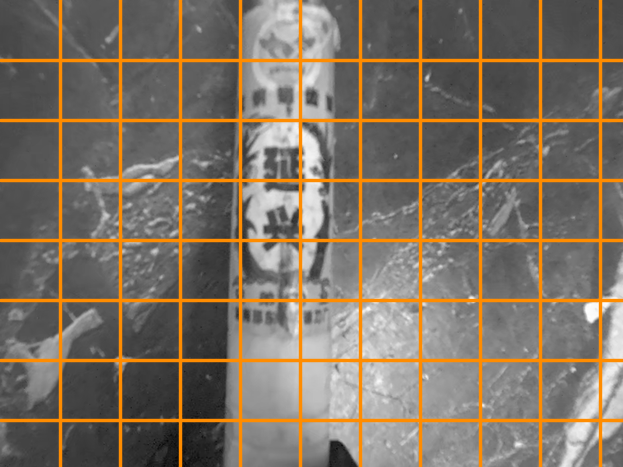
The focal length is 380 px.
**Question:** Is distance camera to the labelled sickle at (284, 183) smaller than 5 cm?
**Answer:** No

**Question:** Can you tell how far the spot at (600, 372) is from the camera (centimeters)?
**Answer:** 12.7

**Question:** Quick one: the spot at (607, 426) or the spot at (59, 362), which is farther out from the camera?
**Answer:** spot at (607, 426)

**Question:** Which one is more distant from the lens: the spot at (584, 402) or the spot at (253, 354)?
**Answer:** spot at (584, 402)

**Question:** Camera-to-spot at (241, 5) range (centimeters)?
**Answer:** 9.4

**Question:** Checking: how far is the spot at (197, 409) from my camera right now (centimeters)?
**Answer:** 9.4

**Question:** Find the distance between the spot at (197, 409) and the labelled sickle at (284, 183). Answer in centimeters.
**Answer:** 5.9

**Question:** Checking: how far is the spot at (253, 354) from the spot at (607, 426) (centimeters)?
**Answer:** 11.4

